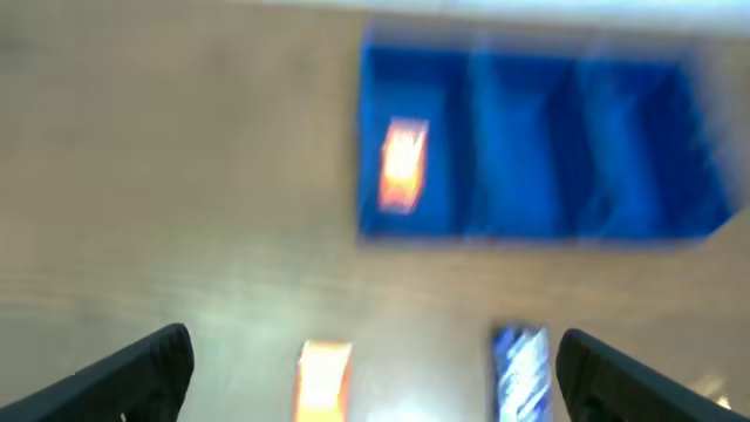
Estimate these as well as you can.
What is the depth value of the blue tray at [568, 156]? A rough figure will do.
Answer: ~0.34 meters.
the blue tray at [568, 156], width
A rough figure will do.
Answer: ~0.17 meters.
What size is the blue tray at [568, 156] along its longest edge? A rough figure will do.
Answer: ~0.29 meters.
